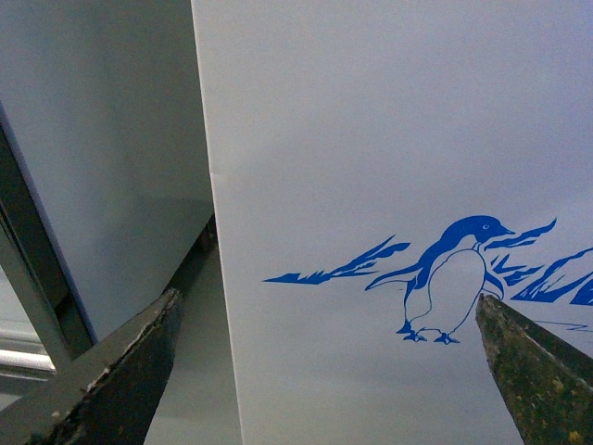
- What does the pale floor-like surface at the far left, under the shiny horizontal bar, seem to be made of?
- It is hard to tell from this view, though it looks smooth and hard.
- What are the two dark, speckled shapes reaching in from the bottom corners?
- The gripper's fingers
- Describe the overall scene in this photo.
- A large, plain white surface with a blue line drawing on it fills most of the view. To its left are grey panels and a dark vertical edge, with a shiny bar near the bottom left. Two dark, speckled gripper fingers reach in from the lower corners.
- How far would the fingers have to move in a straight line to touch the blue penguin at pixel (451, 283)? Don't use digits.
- two hundred eighteen millimetres
